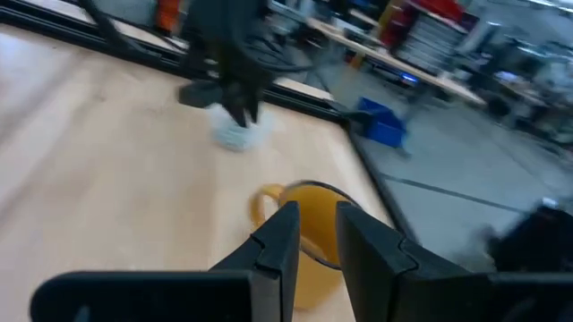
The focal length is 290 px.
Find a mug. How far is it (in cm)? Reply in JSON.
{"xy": [317, 196], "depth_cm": 33.2}
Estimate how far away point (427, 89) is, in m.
2.816
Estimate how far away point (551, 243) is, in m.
1.483
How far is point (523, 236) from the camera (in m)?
1.621
